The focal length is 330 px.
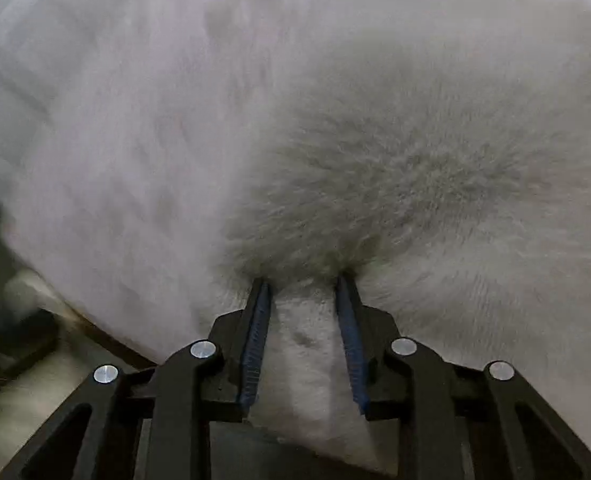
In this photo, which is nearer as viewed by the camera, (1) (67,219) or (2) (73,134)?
(1) (67,219)

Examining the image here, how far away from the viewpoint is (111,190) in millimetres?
321

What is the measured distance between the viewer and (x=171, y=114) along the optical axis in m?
0.322

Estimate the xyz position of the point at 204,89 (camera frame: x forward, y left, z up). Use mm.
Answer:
(312, 98, 158)

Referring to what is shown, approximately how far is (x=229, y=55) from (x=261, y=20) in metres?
0.063

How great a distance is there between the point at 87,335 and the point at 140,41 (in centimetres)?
52.2

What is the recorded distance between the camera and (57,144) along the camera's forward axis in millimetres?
479

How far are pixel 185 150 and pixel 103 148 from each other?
0.584 ft

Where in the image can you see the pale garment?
[408,154]

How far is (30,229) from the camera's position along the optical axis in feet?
1.347

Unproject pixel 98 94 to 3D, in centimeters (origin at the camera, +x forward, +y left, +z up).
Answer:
(46.7, 35.5, 24.9)

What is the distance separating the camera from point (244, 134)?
25.5 cm

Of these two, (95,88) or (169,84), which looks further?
(95,88)

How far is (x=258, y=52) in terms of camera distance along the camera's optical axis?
29.5cm

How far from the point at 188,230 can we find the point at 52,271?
0.799 ft

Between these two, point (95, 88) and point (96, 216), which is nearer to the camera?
point (96, 216)

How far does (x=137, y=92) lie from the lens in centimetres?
39.0

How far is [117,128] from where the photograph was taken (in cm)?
37.4
